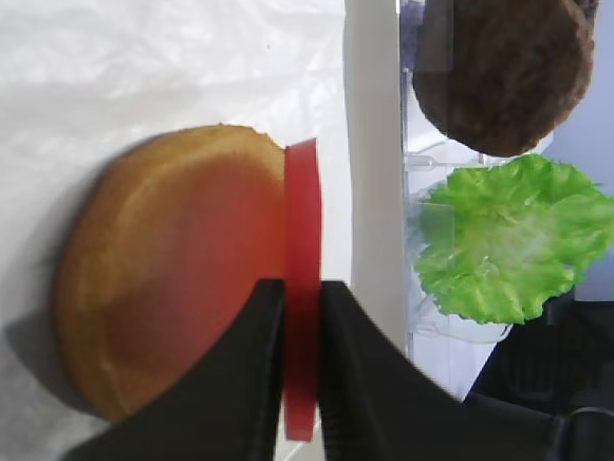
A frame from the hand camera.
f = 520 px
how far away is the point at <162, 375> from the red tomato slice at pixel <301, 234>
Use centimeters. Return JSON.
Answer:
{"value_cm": 6.6}
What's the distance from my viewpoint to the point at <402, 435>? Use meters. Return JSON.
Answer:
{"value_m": 0.062}
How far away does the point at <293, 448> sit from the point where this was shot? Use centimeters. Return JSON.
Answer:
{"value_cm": 23.6}
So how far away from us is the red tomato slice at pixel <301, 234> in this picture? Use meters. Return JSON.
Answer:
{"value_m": 0.106}
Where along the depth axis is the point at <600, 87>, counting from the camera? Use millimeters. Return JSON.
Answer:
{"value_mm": 1748}
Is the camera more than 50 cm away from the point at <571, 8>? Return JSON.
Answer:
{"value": false}
